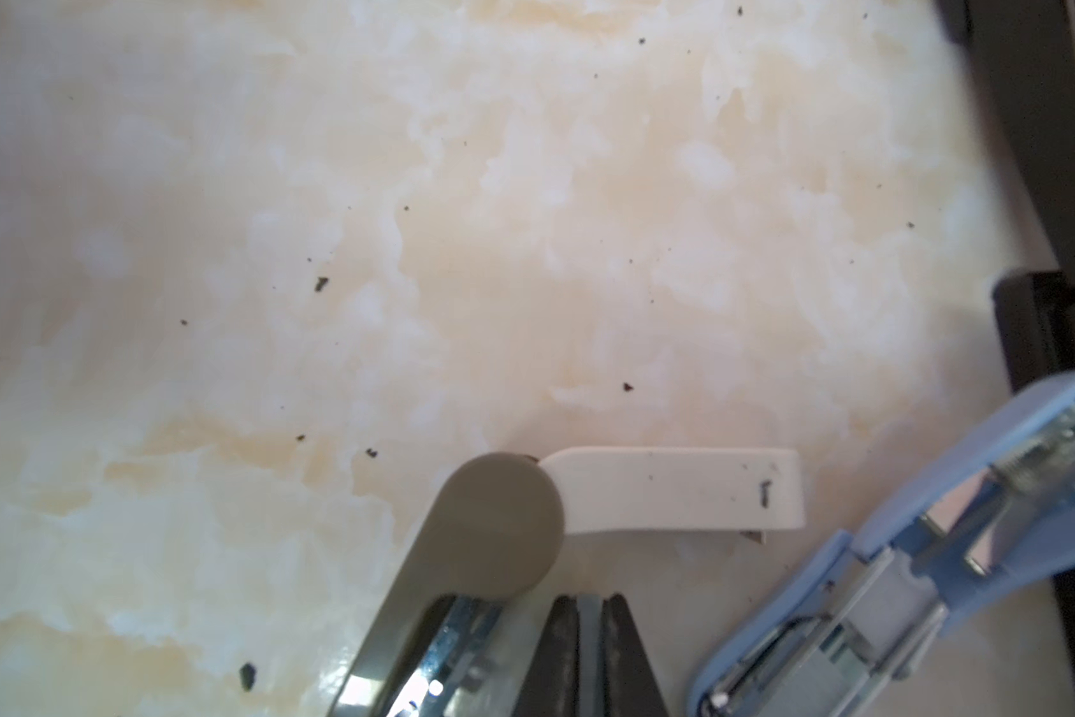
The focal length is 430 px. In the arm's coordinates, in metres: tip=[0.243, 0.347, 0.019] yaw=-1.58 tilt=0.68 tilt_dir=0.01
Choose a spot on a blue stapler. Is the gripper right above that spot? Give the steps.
Blue stapler: pixel (1074, 477)
Going straight down, the gripper lands at: (584, 604)
Error right in the image ≈ 0.102 m
Error up in the image ≈ 0.028 m
Image right, in the arm's axes = (cos(yaw), sin(yaw)) = (cos(-1.58), sin(-1.58)) = (-0.009, -1.000)
Image up, in the arm's axes = (-sin(yaw), cos(yaw)) = (1.000, -0.009)
Move = error right × image right + error up × image up = 0.102 × (-0.009, -1.000) + 0.028 × (1.000, -0.009) = (0.027, -0.102) m
Target = tip + move = (0.243, 0.347) + (0.027, -0.102) = (0.270, 0.245) m
Distance to move = √(0.027² + (-0.102)²) = 0.106 m
Lined up (within 0.02 m)? 0.106 ≥ 0.02, so no
